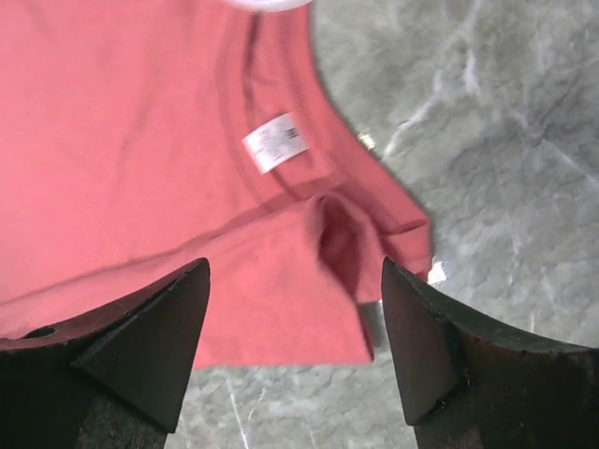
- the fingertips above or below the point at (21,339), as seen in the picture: above
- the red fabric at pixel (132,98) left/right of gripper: left
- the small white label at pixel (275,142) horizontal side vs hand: left
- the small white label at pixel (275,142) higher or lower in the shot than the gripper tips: higher
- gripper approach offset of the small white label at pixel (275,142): 99 mm
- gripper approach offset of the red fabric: 173 mm
